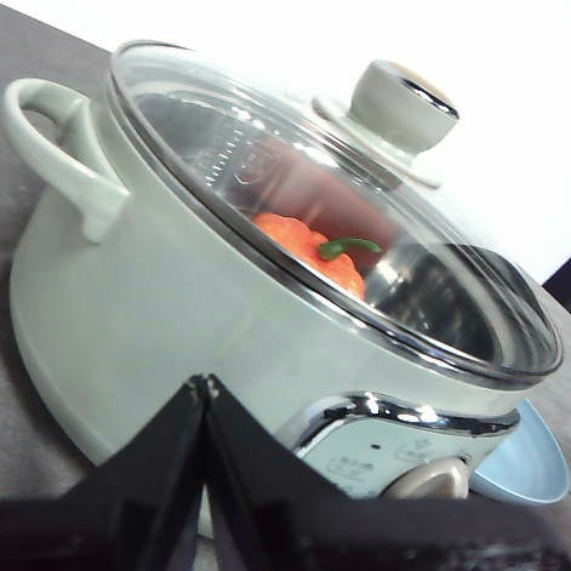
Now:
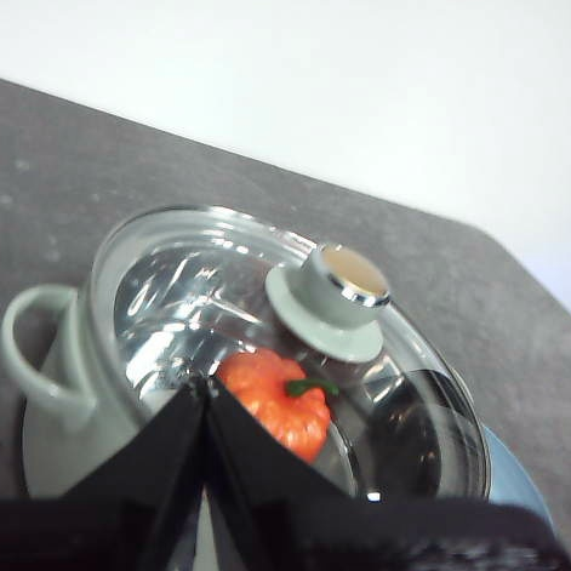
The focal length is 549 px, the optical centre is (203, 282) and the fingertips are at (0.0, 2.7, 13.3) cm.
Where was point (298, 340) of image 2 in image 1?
[354, 163]
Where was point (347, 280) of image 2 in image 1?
[421, 85]
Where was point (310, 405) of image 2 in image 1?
[343, 268]
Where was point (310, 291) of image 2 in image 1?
[375, 101]
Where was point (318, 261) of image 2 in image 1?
[385, 66]
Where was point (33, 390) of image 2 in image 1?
[51, 165]
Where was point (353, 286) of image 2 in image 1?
[428, 91]
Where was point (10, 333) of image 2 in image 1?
[15, 104]
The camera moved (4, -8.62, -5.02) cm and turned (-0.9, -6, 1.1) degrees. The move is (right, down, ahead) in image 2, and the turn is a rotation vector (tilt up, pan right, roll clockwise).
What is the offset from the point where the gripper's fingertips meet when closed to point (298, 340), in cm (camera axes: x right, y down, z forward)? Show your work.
In image 1: (354, 163)
Lens distortion: small
Corrected for the turn = (354, 163) rotated by (0.9, 6, -1.1) degrees = (416, 146)
Shift in y = 146 - 340 = -194 px
Pixels from centre = 146 - 282 = -136 px
Depth = (focal length * move down - pixels from centre * move ahead) / shift = (549 * (-8.62) - (-136) * (-5.02)) / (-194) = (-4732.38 - 682.72) / (-194) = -5415.1 / (-194) = 27.9 cm
Right of the camera = (x - centre x) * depth / focal length = (298 - 203) * 27.9 / 549 = 4.8 cm
Down from the camera = (y - centre y) * depth / focal length = (340 - 282) * 27.9 / 549 = 2.9 cm
From the fingertips = (right, down, depth) - fingertips = (4.8, 2.9, 27.9) - (0.0, 2.7, 13.3) = (4.8, 0.2, 14.6) cm
Between the fingers? no
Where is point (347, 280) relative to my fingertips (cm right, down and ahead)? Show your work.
In image 1: (421, 85)
Lens distortion: small
Corrected for the turn = (421, 85) rotated by (0.9, 6, -1.1) degrees = (488, 60)
Shift in y = 60 - 280 = -220 px
Pixels from centre = 60 - 282 = -222 px
Depth = (focal length * move down - pixels from centre * move ahead) / shift = (549 * (-8.62) - (-222) * (-5.02)) / (-220) = (-4732.38 - 1114.44) / (-220) = -5846.82 / (-220) = 26.6 cm
Right of the camera = (x - centre x) * depth / focal length = (347 - 203) * 26.6 / 549 = 7.0 cm
Down from the camera = (y - centre y) * depth / focal length = (280 - 282) * 26.6 / 549 = -0.1 cm
From the fingertips = (right, down, depth) - fingertips = (7.0, -0.1, 26.6) - (0.0, 2.7, 13.3) = (7.0, -2.8, 13.3) cm
Between the fingers? no
